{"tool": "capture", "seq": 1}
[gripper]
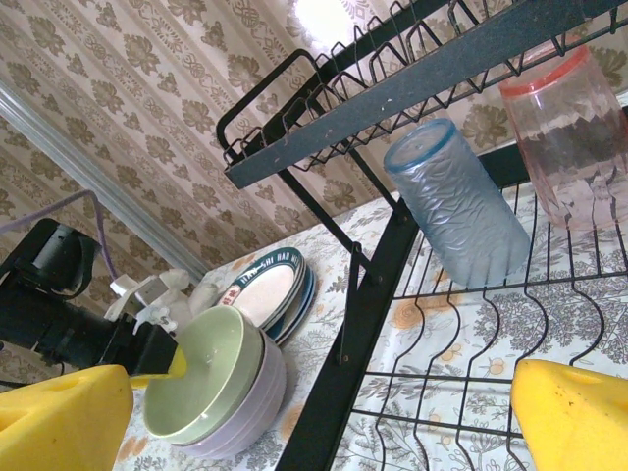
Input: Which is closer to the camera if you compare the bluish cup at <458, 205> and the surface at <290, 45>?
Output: Between the bluish cup at <458, 205> and the surface at <290, 45>, the one that comes first in depth is the bluish cup at <458, 205>.
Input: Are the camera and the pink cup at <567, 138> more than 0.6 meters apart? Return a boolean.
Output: False
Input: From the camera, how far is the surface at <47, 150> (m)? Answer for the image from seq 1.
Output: The distance between the lens and the surface at <47, 150> is 0.845 meters.
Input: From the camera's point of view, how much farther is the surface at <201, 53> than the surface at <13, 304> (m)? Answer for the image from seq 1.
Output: Relative to the surface at <13, 304>, the surface at <201, 53> is further back by 0.273 meters.
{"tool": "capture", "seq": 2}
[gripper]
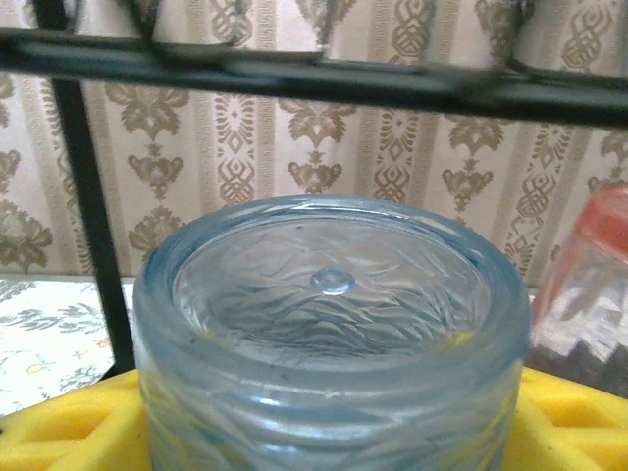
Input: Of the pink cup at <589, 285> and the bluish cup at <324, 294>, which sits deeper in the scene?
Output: From the camera's viewpoint, the farther of the pink cup at <589, 285> and the bluish cup at <324, 294> is the bluish cup.
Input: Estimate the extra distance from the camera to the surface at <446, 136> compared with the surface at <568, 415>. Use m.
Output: Measured from the camera, the surface at <446, 136> sits behind the surface at <568, 415> by 0.270 meters.
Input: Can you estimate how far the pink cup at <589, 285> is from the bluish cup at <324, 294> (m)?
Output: Taking depth into account, the bluish cup at <324, 294> and the pink cup at <589, 285> are 0.077 meters apart.
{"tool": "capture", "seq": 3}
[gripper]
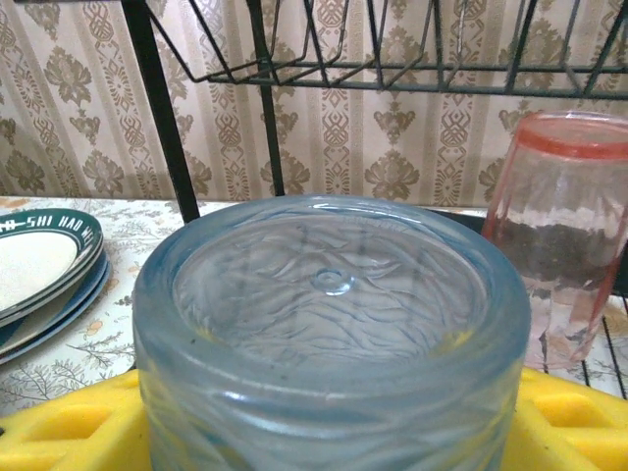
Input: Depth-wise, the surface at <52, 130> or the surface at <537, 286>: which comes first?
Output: When the surface at <52, 130> and the surface at <537, 286> are compared by distance to the camera, the closer is the surface at <537, 286>.
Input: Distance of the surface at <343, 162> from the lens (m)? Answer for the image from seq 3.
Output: Measured from the camera, the surface at <343, 162> is 0.497 meters away.
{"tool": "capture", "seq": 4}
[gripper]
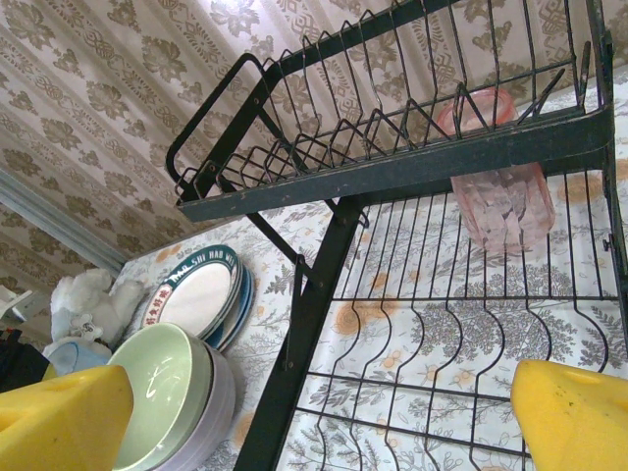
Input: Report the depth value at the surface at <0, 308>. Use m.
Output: The surface at <0, 308> sits 0.452 meters from the camera.
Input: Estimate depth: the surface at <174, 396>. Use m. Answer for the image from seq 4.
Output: The range from the camera to the surface at <174, 396> is 0.469 meters.
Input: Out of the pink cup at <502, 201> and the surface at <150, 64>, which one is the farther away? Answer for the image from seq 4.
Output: Depth comparison of the pink cup at <502, 201> and the surface at <150, 64>: the farther is the surface at <150, 64>.
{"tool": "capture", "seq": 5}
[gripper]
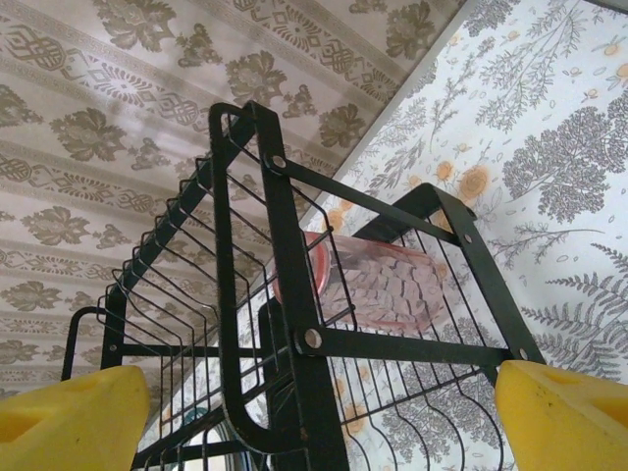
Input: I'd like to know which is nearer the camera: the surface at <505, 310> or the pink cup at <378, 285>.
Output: Comparing how far the surface at <505, 310> and the pink cup at <378, 285> are from the camera, the nearer is the surface at <505, 310>.
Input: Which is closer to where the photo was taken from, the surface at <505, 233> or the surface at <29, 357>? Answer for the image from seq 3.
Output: Looking at the surface at <505, 233> and the surface at <29, 357>, the camera sits closer to the surface at <505, 233>.
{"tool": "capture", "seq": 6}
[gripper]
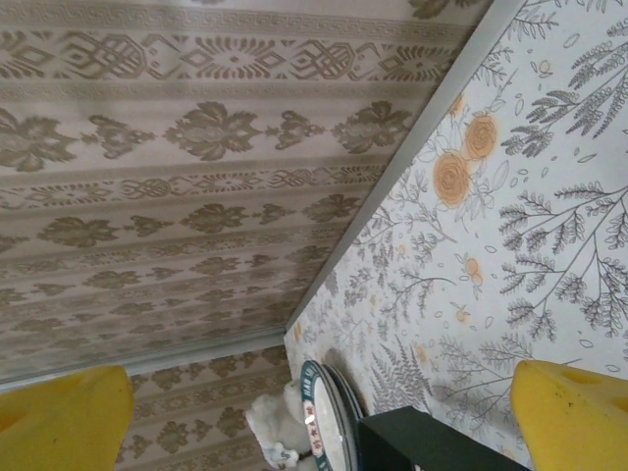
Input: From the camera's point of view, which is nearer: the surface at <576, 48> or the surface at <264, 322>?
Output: In the depth comparison of the surface at <576, 48> and the surface at <264, 322>, the closer one is the surface at <576, 48>.
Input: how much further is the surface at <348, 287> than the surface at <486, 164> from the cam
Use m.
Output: The front-to-back separation from the surface at <486, 164> back to the surface at <348, 287> is 0.255 meters.
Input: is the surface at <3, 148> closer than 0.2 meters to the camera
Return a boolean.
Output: False
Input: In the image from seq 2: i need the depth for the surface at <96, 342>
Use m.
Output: The image puts the surface at <96, 342> at a depth of 0.274 meters.
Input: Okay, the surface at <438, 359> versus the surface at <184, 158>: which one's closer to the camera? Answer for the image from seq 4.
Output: In the comparison between the surface at <438, 359> and the surface at <184, 158>, the closer to the camera is the surface at <438, 359>.
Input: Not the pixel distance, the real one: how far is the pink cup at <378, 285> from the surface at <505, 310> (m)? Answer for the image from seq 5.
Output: The Euclidean distance from the pink cup at <378, 285> to the surface at <505, 310> measures 0.094 meters.
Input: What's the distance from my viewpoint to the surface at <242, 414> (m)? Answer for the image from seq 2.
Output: Along the camera's viewing axis, the surface at <242, 414> is 0.062 meters out.
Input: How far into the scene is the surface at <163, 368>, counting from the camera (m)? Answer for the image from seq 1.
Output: The surface at <163, 368> sits 0.425 meters from the camera.
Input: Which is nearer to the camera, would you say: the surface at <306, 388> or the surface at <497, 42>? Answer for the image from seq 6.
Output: Of the surface at <306, 388> and the surface at <497, 42>, the camera is closer to the surface at <497, 42>.
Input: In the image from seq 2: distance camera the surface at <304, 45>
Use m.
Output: The distance from the camera to the surface at <304, 45> is 0.303 meters.
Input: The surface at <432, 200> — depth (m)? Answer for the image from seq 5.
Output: The range from the camera to the surface at <432, 200> is 0.335 meters.
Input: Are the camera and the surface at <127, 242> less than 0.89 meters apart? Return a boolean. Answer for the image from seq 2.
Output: True
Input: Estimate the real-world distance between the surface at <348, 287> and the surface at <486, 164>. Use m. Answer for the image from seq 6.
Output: The surface at <348, 287> and the surface at <486, 164> are 0.287 meters apart.
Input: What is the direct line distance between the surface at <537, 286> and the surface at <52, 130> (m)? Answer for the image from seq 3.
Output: The distance from the surface at <537, 286> to the surface at <52, 130> is 0.634 meters.
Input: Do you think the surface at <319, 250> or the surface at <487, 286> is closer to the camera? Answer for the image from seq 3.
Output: When the surface at <319, 250> and the surface at <487, 286> are compared by distance to the camera, the closer is the surface at <487, 286>.
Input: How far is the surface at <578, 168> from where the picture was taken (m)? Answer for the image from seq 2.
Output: The surface at <578, 168> lies at roughly 0.354 meters from the camera.
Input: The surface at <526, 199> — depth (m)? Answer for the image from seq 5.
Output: From the look of it, the surface at <526, 199> is 0.334 meters from the camera.
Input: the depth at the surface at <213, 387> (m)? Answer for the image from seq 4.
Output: From the lens, the surface at <213, 387> is about 0.409 meters away.
